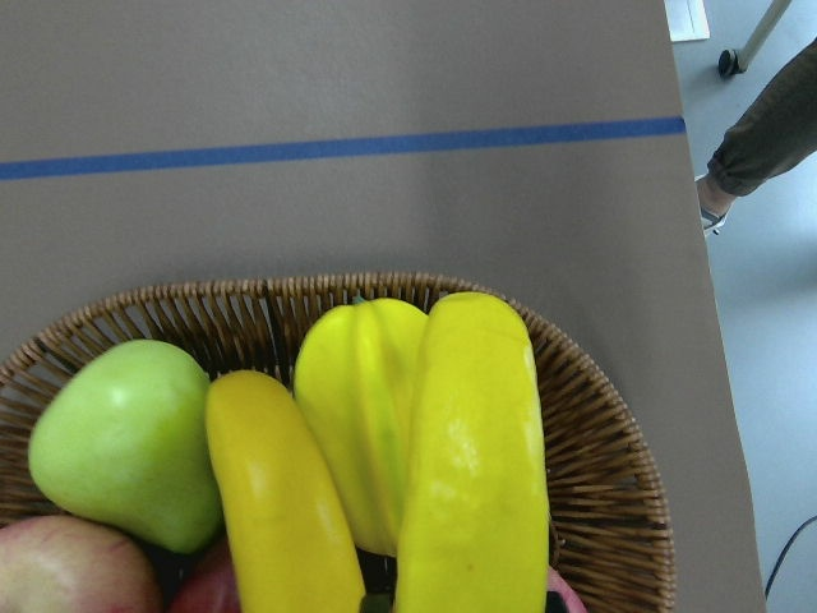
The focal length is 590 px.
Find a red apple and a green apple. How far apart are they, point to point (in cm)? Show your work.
Red apple: pixel (64, 562), depth ≈ 20.7 cm
Green apple: pixel (118, 447), depth ≈ 21.2 cm
Offset across the image ≈ 4.3 cm
Depth offset = 21.2 - 20.7 = 0.5 cm
Distance = √(offset across the image² + depth offset²) = √(4.3² + 0.5²) = 4.3 cm
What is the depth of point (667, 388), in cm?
28.4
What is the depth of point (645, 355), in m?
0.287
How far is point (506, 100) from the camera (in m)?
0.310
